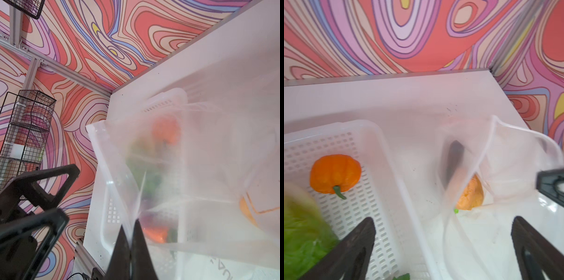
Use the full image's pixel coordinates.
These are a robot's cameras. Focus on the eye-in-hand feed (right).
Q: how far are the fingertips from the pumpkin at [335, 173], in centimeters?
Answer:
~25.9 cm
